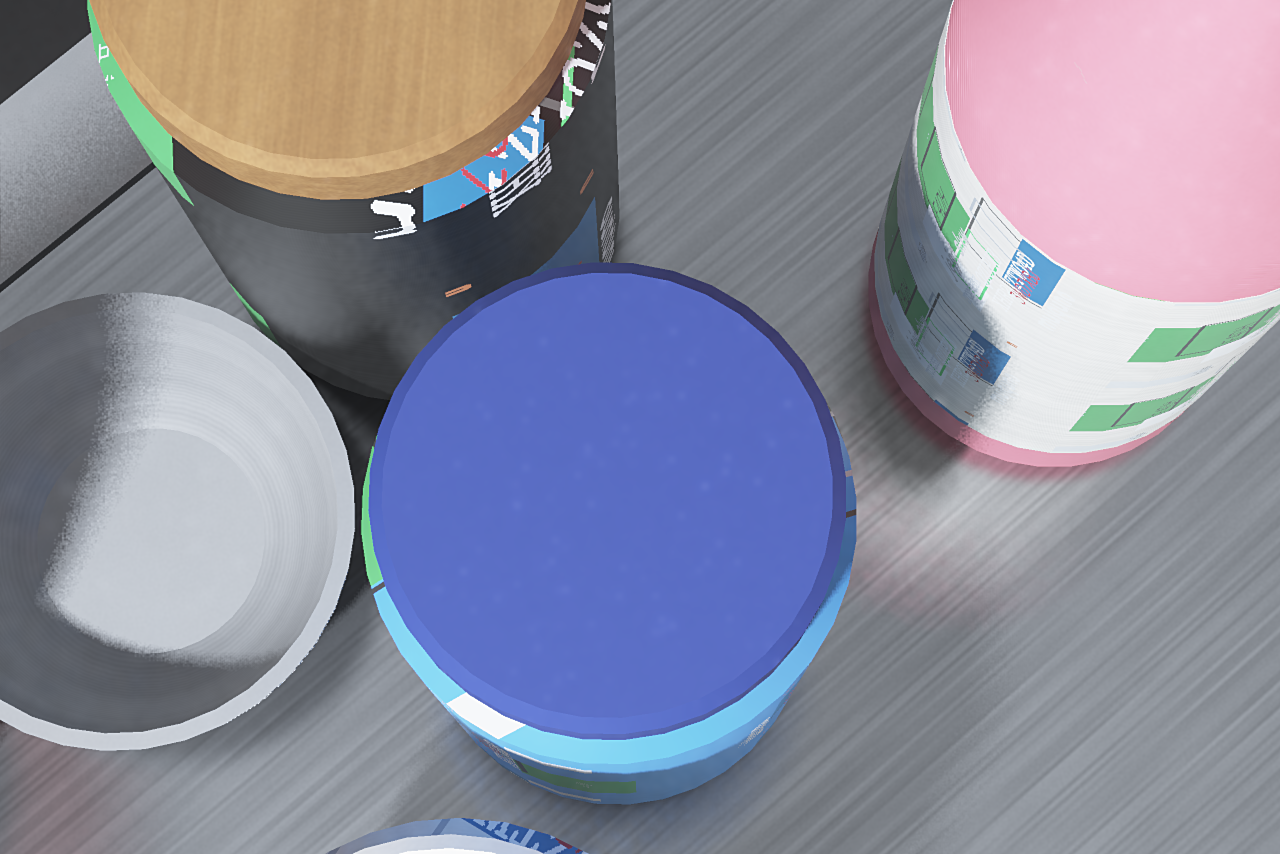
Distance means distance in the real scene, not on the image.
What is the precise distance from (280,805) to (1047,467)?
156 millimetres

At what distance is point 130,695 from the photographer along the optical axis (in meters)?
0.483

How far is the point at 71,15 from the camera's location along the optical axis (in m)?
1.194

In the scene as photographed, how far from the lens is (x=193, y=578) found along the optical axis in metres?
0.493

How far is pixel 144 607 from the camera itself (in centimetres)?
49.2

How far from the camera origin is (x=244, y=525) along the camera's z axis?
0.495m

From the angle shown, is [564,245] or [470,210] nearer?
[470,210]

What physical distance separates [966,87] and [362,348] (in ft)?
0.442

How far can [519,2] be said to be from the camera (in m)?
0.364

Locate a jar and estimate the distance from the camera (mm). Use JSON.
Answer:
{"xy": [609, 527], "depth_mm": 357}

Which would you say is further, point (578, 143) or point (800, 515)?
point (578, 143)

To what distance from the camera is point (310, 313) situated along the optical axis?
1.429 feet

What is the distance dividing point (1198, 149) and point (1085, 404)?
0.113 metres

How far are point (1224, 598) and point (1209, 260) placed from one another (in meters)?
0.160

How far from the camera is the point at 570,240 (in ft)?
1.449

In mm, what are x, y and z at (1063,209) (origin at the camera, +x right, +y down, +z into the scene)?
(56, -29, 353)

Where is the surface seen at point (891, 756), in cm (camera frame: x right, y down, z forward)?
(4.6, 6.1, 49.1)

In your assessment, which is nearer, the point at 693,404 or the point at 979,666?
the point at 693,404
